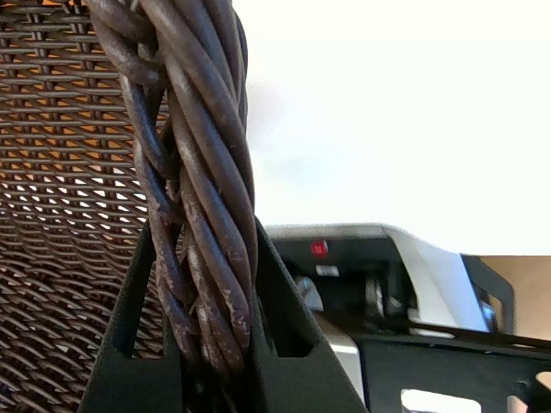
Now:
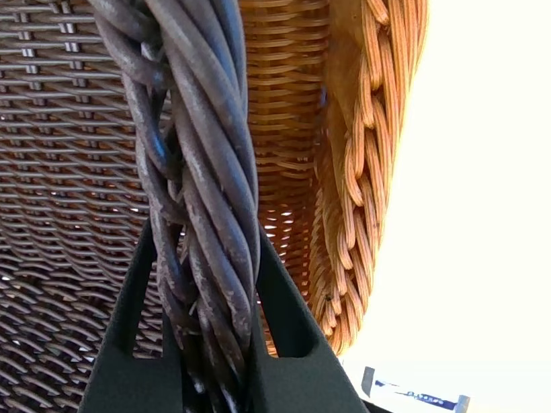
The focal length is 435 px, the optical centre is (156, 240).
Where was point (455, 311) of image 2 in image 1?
[339, 182]
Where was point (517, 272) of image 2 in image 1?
[365, 133]
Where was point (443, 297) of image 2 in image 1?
[327, 172]
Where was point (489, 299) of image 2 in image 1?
[357, 162]
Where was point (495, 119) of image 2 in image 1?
[309, 24]
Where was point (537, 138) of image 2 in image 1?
[337, 28]
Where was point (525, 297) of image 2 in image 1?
[379, 152]
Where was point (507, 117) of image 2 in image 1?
[315, 20]
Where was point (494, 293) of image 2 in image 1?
[358, 157]
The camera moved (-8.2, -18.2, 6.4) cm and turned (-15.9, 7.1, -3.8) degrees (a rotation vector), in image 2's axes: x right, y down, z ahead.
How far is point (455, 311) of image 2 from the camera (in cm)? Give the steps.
In image 1: (339, 182)
Lens distortion: small
With the camera's turn undone = (339, 182) rotated by (15.9, -7.1, 3.8) degrees = (297, 68)
Parallax in y = 68 − 311 = -243 px
Pixels from centre = 68 − 240 = -172 px
Depth = (focal length × move down − pixels from centre × move ahead) ÷ parallax = (435 × (-18.2) − (-172) × 6.4) ÷ (-243) = (-7917 − (-1100.8)) ÷ (-243) = -6816.2 ÷ (-243) = 28.1 cm
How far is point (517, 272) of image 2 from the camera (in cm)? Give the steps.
In image 1: (365, 133)
Lens distortion: small
With the camera's turn undone = (365, 133) rotated by (15.9, -7.1, 3.8) degrees = (331, 16)
Parallax in y = 16 − 272 = -256 px
Pixels from centre = 16 − 240 = -224 px
Depth = (focal length × move down − pixels from centre × move ahead) ÷ parallax = (435 × (-18.2) − (-224) × 6.4) ÷ (-256) = (-7917 − (-1433.6)) ÷ (-256) = -6483.4 ÷ (-256) = 25.3 cm
